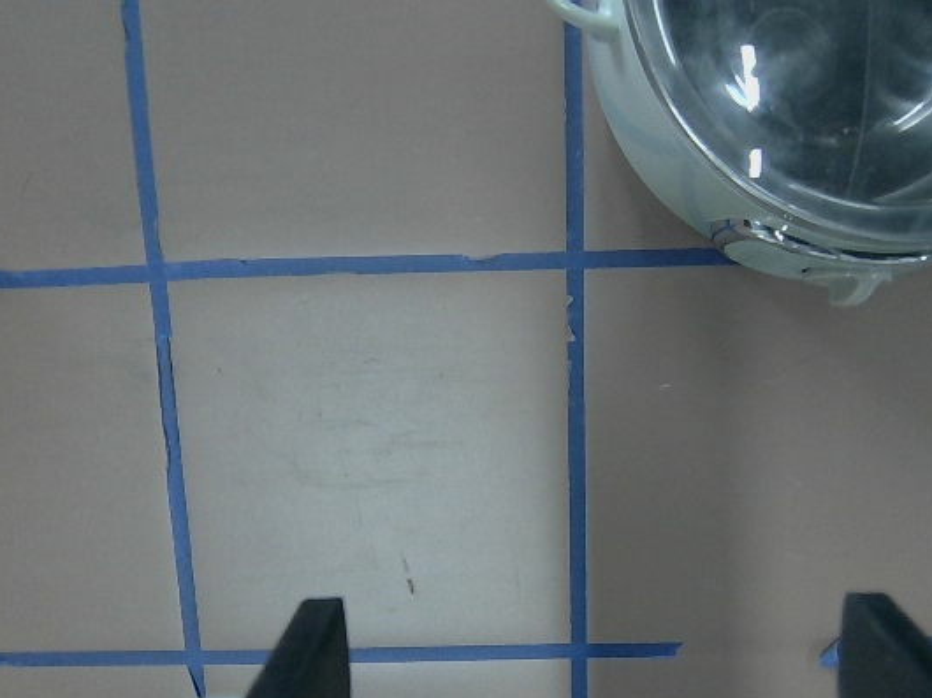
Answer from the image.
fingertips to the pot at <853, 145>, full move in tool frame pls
Right: 14.1 cm, then up: 12.0 cm, then forward: 28.2 cm
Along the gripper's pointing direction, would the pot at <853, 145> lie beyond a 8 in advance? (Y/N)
Y
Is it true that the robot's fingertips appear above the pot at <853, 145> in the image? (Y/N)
N
